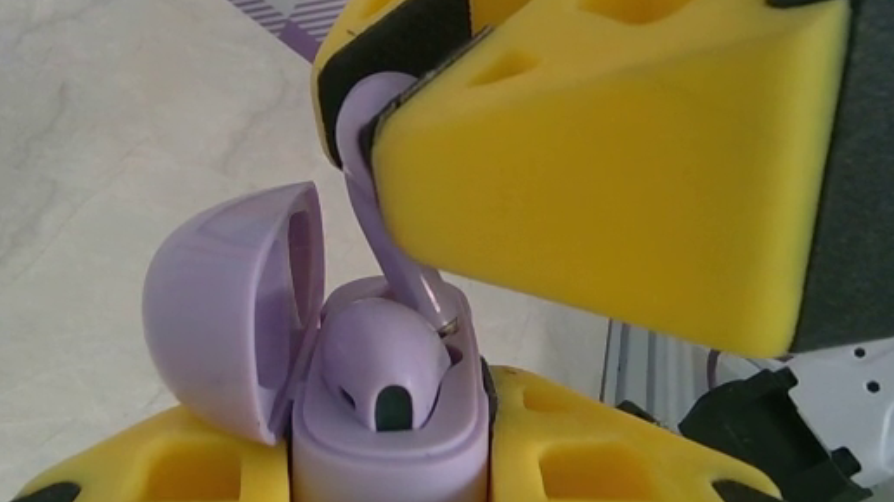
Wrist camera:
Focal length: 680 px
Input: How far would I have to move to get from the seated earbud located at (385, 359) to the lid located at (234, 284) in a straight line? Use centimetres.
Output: 1.6 centimeters
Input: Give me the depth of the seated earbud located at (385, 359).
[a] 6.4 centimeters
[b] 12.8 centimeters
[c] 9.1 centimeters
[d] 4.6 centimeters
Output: a
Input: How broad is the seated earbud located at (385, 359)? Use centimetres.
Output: 1.4 centimeters
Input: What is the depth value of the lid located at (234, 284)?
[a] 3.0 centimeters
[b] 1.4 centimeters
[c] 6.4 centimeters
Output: c
